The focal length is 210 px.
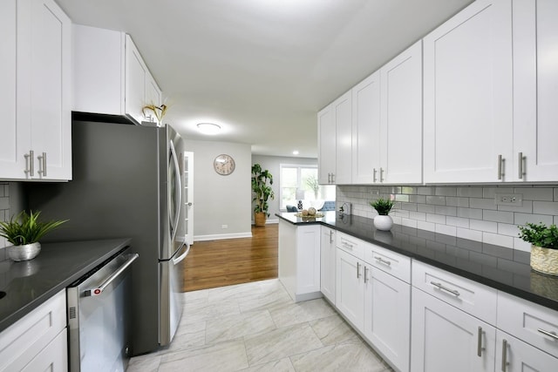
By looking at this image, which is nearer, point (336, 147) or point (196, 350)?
point (196, 350)

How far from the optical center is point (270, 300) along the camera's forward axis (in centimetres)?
248

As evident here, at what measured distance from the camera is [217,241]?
199 inches

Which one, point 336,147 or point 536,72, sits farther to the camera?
point 336,147

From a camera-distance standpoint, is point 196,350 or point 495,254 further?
point 196,350

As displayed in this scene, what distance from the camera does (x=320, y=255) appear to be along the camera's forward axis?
2422mm

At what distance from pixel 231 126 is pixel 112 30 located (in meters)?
2.43

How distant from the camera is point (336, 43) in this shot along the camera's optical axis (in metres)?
1.63

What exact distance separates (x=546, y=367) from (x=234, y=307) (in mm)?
2244

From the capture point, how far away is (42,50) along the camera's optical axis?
1.18m

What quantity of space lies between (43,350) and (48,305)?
6.4 inches

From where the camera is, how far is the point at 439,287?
1.14 metres

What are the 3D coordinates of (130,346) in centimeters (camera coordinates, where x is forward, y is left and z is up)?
(160, 113, -122)

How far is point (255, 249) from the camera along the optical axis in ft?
14.6

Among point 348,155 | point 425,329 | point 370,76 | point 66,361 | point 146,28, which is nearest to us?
point 66,361

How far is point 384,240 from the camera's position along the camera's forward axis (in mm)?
1559

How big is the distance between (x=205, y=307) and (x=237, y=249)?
2094 mm

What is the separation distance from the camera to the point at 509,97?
1.08m

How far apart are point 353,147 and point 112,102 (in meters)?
2.17

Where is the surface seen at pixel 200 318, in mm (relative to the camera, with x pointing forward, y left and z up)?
(2143, 804, -1351)

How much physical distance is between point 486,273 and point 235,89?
2.54 meters

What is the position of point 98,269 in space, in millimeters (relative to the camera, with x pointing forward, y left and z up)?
(1163, 996, -463)

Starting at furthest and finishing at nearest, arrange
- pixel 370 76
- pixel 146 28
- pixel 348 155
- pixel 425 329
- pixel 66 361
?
pixel 348 155 → pixel 370 76 → pixel 146 28 → pixel 425 329 → pixel 66 361
